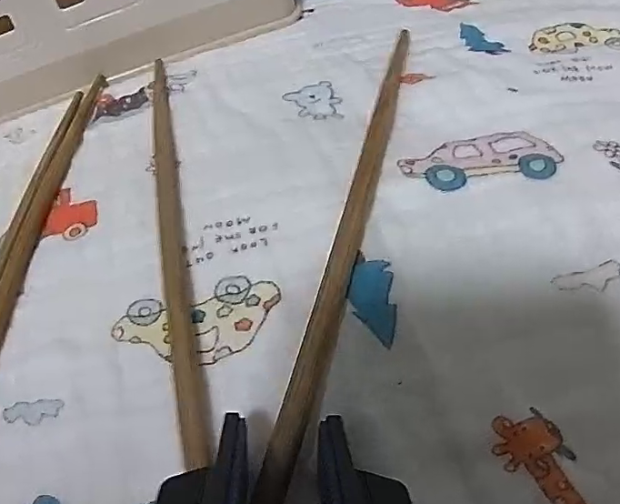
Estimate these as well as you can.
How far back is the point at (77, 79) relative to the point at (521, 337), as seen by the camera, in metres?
Around 0.129 metres
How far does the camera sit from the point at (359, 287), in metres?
Around 0.154 metres
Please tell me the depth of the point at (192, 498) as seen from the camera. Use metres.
Around 0.085 metres
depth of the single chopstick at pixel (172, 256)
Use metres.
Around 0.172 metres
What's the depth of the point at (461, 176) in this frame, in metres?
Around 0.178 metres
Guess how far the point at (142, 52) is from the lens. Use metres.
Around 0.264 metres
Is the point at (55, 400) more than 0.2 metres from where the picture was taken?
No
